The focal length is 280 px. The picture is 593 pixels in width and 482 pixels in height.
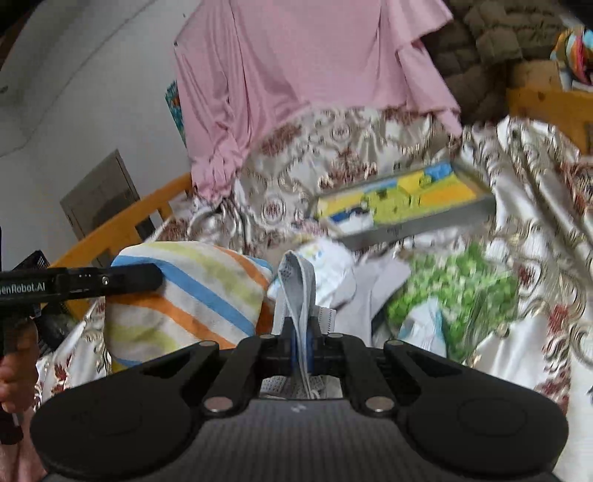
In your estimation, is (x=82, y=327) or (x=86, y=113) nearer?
(x=82, y=327)

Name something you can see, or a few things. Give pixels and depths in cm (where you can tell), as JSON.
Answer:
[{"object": "thin grey cloth", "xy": [297, 282]}, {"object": "towel", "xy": [185, 297], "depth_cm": 19.8}]

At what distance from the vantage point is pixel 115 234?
1.907 ft

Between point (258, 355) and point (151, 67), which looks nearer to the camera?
point (258, 355)

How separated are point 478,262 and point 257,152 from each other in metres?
0.723

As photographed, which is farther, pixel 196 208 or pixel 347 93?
pixel 347 93

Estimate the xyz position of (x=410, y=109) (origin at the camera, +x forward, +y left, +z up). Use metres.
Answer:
(0.730, -0.349, 0.470)

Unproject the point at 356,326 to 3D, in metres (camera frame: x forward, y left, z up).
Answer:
(0.253, -0.054, -0.064)

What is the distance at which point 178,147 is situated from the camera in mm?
1231

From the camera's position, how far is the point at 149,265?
191mm

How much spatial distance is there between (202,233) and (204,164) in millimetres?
530

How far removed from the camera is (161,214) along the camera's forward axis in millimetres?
780

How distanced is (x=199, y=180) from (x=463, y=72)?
0.918 meters

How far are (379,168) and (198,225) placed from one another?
43.6 centimetres

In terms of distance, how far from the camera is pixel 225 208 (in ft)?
2.270

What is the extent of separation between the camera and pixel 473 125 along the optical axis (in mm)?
583

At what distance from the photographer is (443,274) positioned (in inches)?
9.89

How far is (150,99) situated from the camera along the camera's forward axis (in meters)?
1.108
